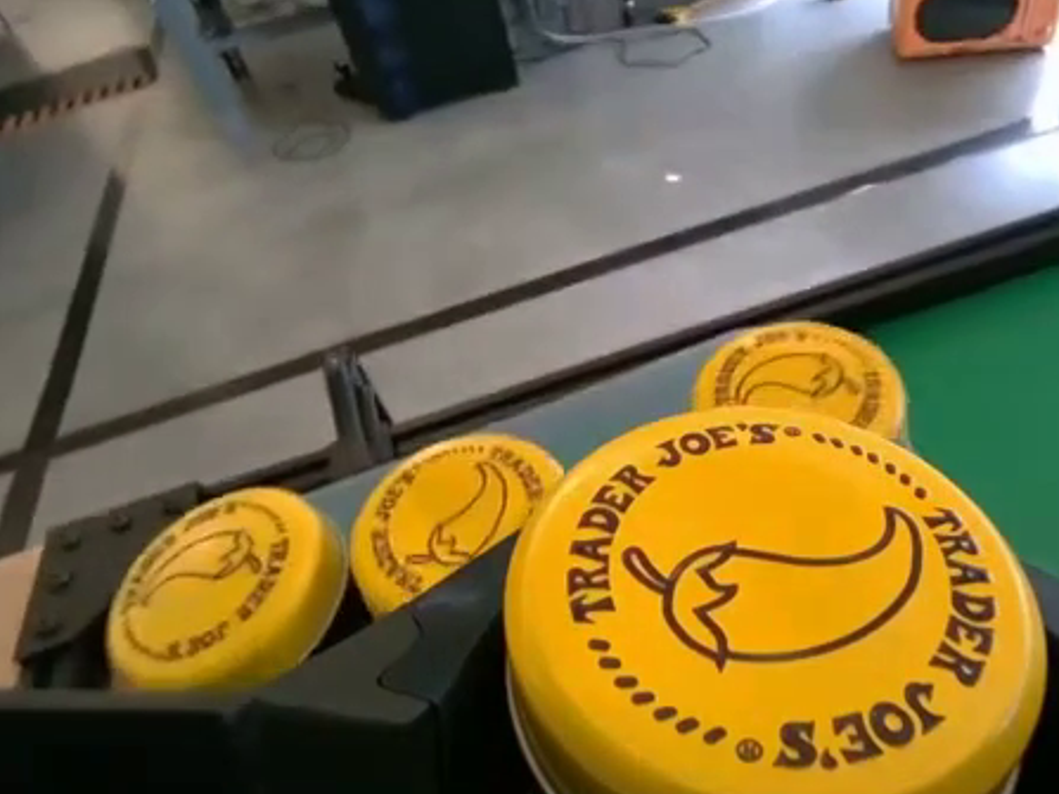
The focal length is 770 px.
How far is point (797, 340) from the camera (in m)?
0.185
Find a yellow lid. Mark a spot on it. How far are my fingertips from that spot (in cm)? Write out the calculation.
Where the fingertips would meet: at (718, 554), depth ~ 11.0 cm
Yellow lid: at (773, 615), depth ~ 6.8 cm
Ahead = object depth - fingertip depth = 6.8 - 11.0 = -4.2 cm
Right of the fingertips ~ 0.1 cm
Down from the fingertips ~ -0.2 cm
Distance = sqrt(ahead**2 + right**2 + down**2) = sqrt((-4.2)**2 + 0.1**2 + (-0.2)**2) = 4.2 cm
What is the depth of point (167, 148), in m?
2.489
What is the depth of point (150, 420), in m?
1.604
